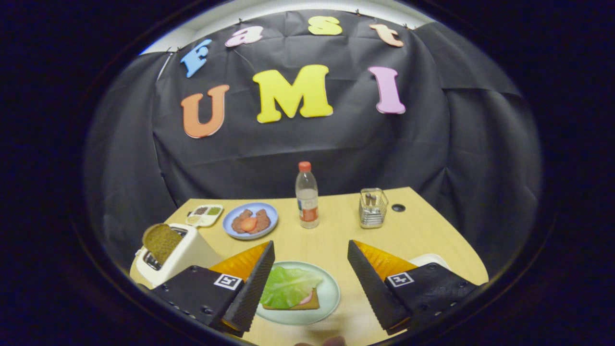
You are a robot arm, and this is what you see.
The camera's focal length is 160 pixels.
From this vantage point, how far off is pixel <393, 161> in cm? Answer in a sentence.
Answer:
Pixel <393, 161> sits 77.5cm from the camera.
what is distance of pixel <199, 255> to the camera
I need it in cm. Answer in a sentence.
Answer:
Measured from the camera, pixel <199, 255> is 20.2cm away.
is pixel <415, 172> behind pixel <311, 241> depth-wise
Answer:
Yes.
